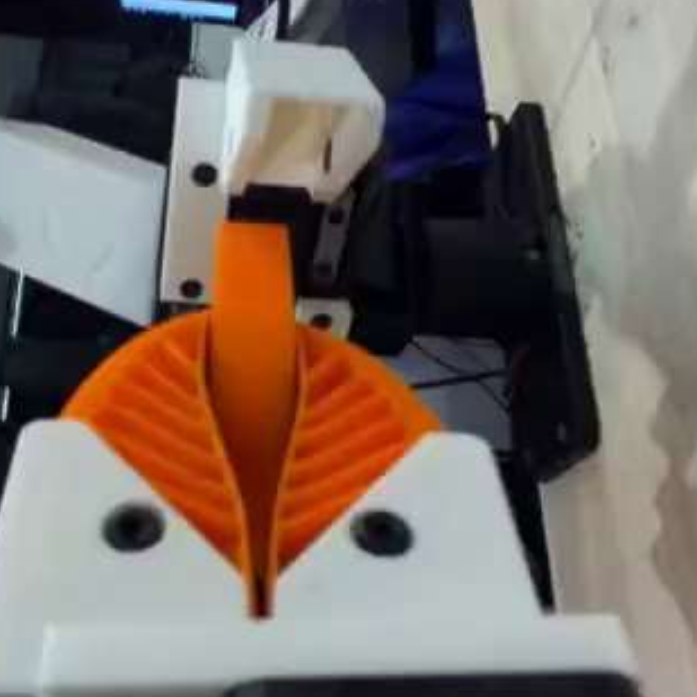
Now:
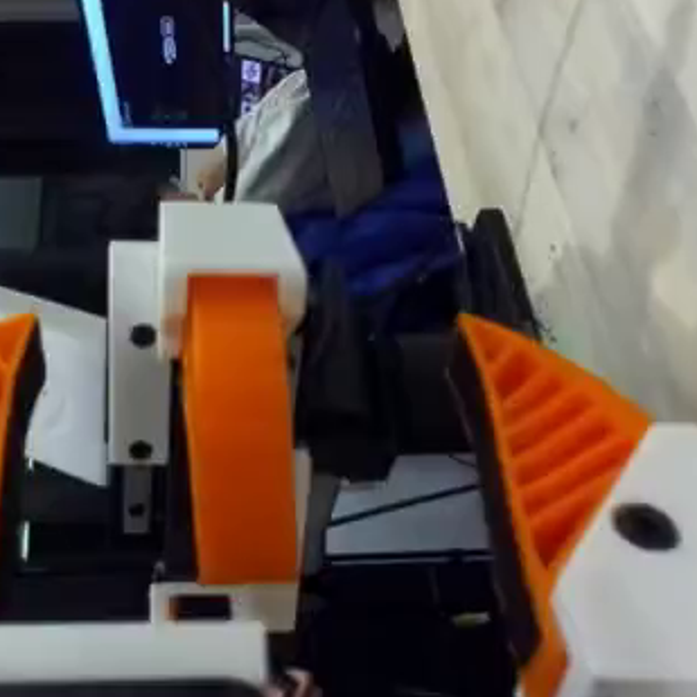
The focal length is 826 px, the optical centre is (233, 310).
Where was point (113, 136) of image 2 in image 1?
[126, 1]
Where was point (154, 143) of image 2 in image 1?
[168, 13]
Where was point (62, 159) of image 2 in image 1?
[65, 23]
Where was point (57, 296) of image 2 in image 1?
[113, 142]
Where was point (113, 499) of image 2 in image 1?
hidden
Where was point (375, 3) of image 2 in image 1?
out of view
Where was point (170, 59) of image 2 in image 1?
out of view
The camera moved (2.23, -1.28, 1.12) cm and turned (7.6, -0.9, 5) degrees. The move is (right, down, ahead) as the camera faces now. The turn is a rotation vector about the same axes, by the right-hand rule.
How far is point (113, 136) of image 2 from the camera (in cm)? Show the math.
Same point in image 1: (126, 1)
Lens distortion: small
Without the rotation = (126, 1) rotated by (-7.6, 0.9, -5) degrees = (122, 130)
Shift in x = 122 − 113 = 9 px, too small to triangulate
Depth ≈ 200.0 cm
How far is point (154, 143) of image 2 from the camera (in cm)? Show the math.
Same point in image 1: (168, 13)
Lens distortion: small
Without the rotation = (168, 13) rotated by (-7.6, 0.9, -5) degrees = (163, 138)
Shift in x = 163 − 154 = 9 px, too small to triangulate
Depth ≈ 200.1 cm
